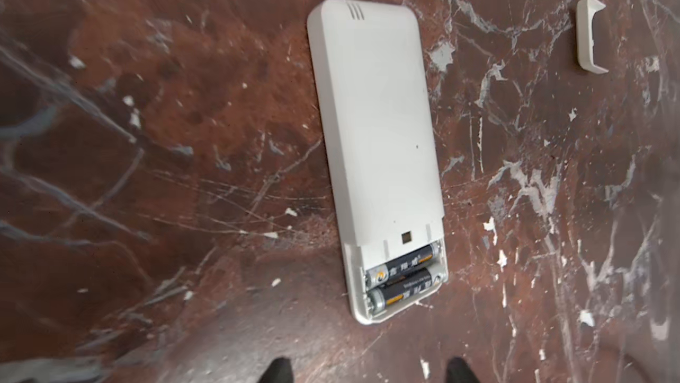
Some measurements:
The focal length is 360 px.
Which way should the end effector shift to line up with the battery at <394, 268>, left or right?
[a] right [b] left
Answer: a
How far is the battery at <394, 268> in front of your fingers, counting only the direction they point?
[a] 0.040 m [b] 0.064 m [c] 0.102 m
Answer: b
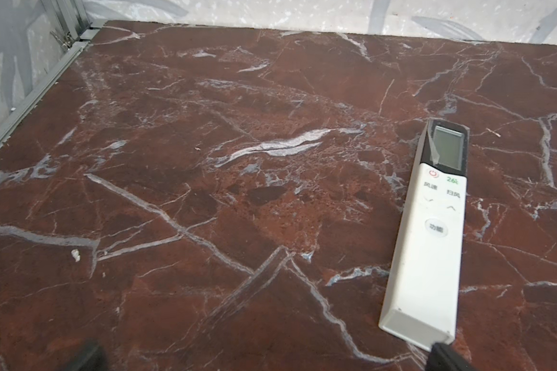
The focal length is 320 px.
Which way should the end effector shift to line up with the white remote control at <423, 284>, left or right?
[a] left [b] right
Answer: b
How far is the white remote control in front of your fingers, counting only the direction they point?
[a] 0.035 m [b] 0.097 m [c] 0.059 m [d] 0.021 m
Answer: c
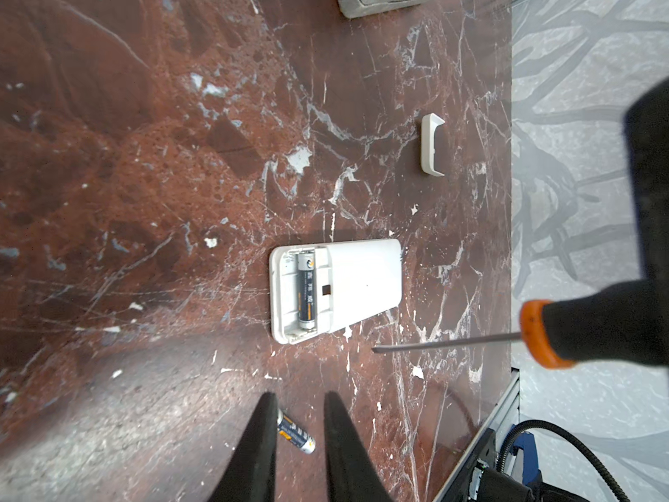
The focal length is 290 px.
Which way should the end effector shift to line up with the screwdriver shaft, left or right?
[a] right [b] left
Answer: a
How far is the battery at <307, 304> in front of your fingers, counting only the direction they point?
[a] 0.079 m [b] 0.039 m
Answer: a
